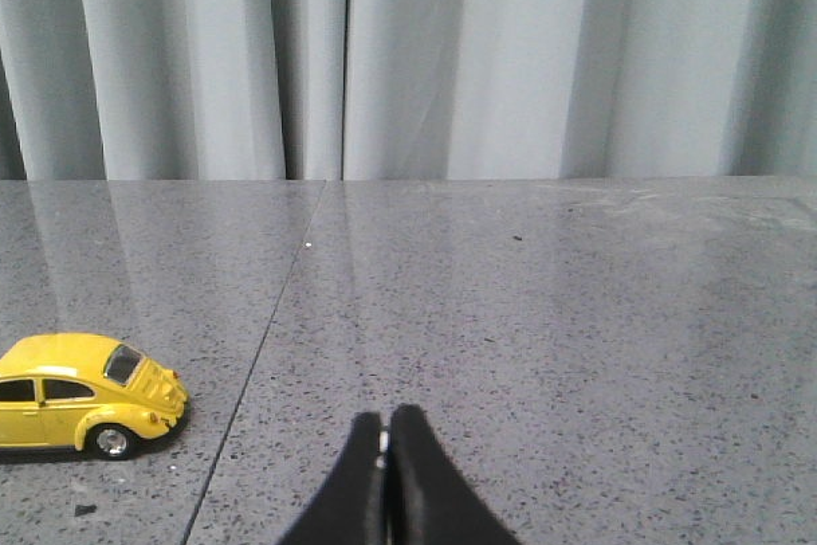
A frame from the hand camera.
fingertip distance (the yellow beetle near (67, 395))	19.4cm
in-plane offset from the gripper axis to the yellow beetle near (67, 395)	12.9cm to the left / 6.4cm down
